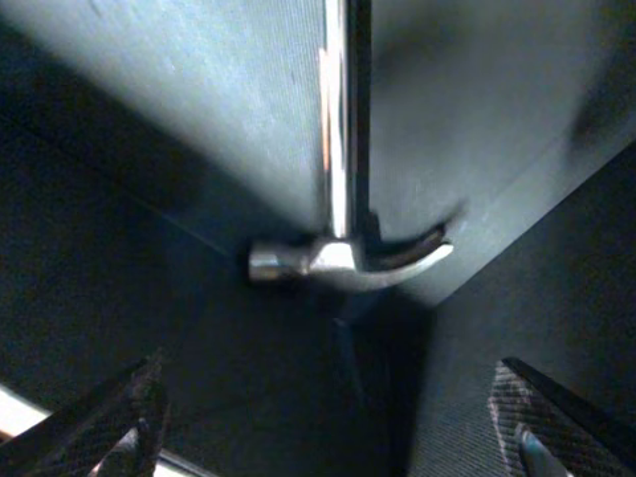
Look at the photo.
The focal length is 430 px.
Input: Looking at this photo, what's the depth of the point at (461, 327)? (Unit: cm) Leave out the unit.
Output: 14.9
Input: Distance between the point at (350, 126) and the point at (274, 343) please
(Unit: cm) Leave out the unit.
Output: 7.8
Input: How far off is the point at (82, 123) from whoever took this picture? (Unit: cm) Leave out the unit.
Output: 14.0
